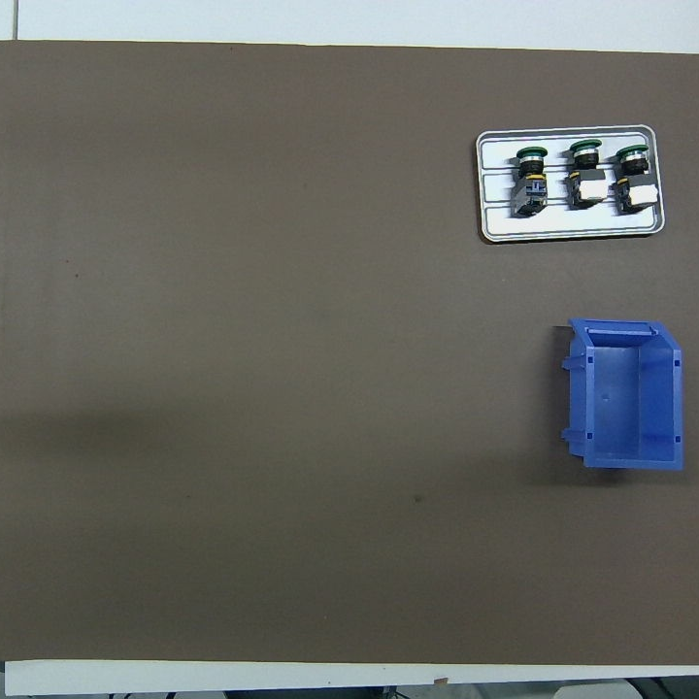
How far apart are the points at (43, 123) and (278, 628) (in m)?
0.715
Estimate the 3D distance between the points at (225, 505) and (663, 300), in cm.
61.8
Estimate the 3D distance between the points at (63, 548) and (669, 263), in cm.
85.6
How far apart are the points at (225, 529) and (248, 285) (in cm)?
31.0
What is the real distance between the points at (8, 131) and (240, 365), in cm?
43.5
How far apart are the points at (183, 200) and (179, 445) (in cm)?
31.8
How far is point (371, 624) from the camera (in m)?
0.821
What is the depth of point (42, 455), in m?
0.838
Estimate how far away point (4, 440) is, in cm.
83.6
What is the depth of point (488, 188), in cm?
87.3
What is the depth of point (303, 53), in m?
0.881
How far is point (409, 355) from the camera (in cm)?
85.1
